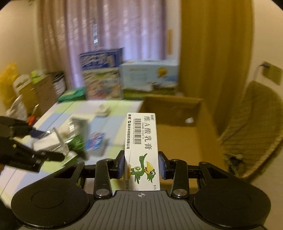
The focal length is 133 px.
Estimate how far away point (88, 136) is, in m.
0.49
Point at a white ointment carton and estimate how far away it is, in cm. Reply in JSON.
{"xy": [142, 147], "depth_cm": 13.5}
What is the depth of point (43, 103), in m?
1.14
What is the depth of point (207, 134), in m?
0.36
